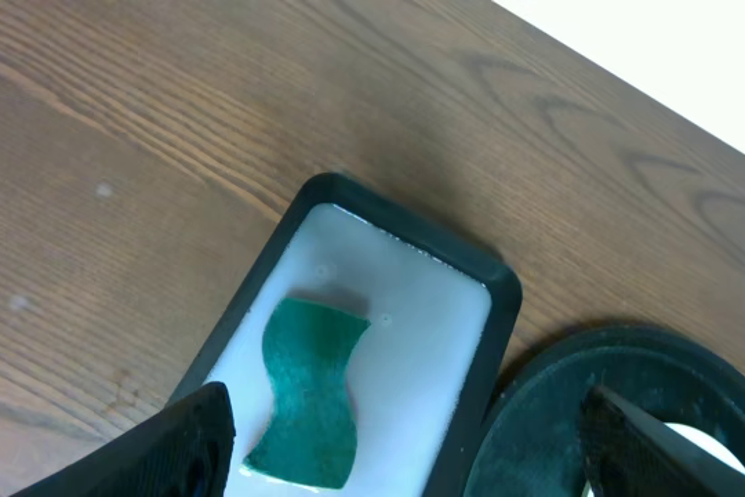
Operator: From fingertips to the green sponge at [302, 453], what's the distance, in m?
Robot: 0.219 meters.
